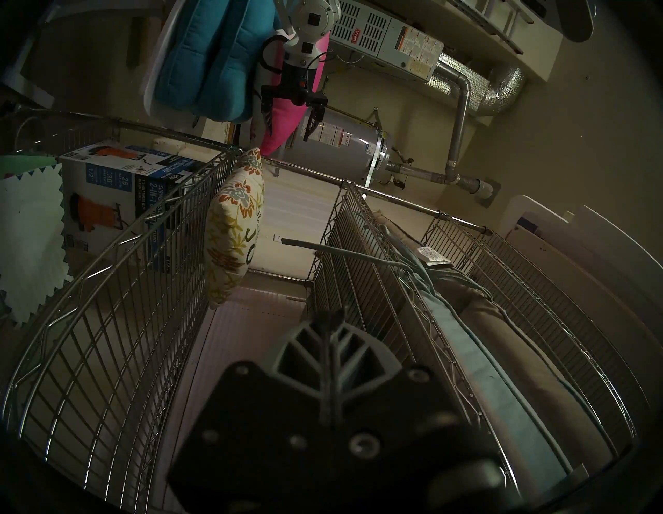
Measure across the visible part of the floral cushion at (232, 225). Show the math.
Physical size ≈ 40.2 cm
Opposite edges: (219, 305), (244, 153)
Apparent size = √((244 − 219)² + (305 − 153)²) = 154 px
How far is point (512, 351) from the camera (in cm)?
33.5
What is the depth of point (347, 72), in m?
2.365
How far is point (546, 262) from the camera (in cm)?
71.0
